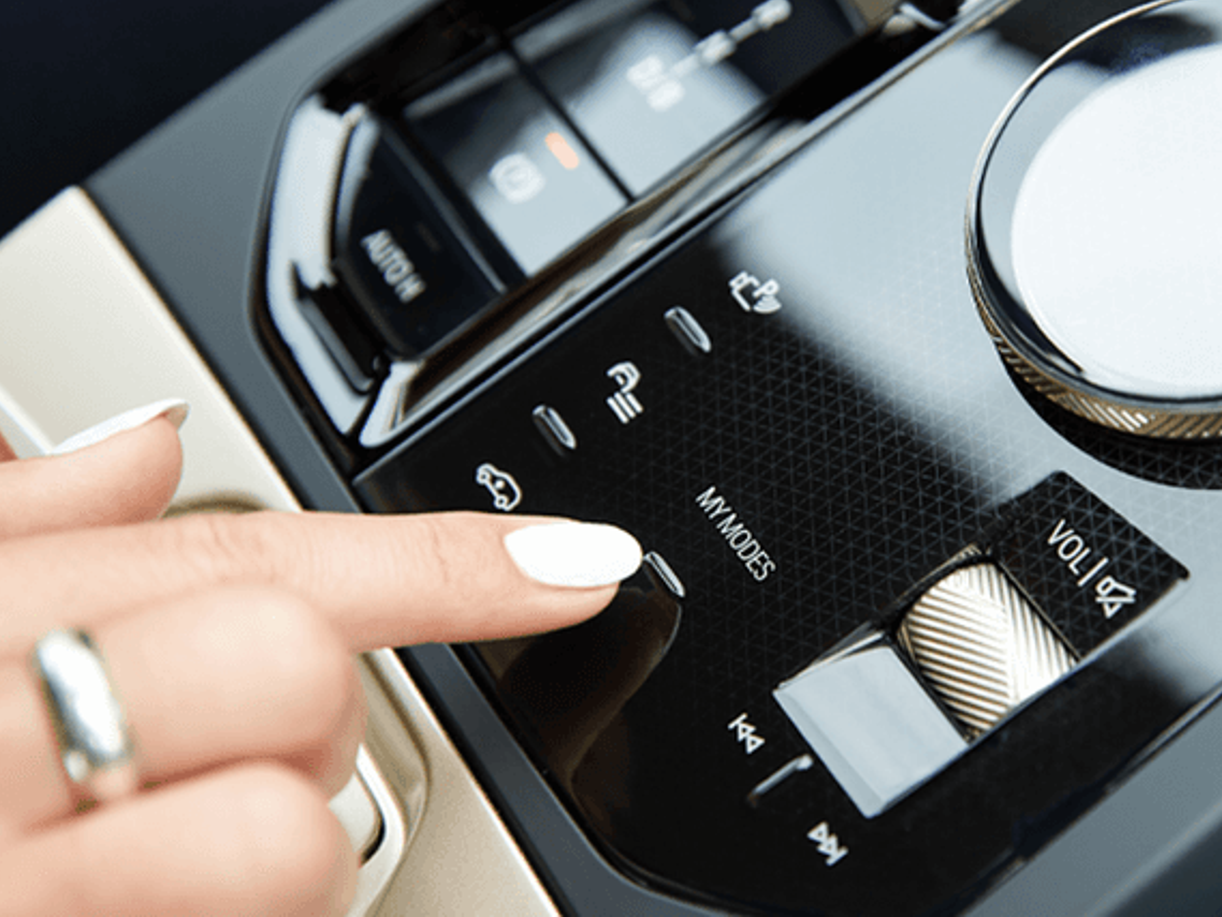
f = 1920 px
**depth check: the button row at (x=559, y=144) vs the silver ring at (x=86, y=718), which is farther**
button row

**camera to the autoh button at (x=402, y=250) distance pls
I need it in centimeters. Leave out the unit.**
26.9

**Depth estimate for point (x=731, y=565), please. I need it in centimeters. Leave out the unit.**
24.6

